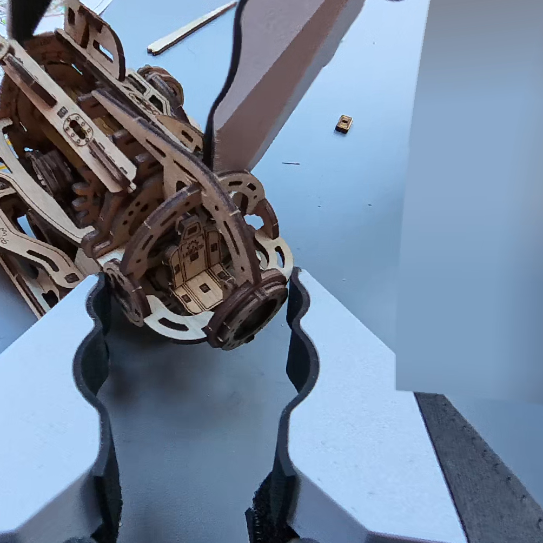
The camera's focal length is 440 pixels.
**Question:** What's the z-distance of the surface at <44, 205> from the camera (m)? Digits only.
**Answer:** 0.136

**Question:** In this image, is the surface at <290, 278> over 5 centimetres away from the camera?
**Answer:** yes

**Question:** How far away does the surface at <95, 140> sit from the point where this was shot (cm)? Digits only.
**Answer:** 12.5

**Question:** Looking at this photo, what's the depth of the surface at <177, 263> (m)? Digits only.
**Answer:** 0.131

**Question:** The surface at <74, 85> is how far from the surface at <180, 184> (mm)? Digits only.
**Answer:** 78

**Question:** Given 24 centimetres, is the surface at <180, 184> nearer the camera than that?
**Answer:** yes

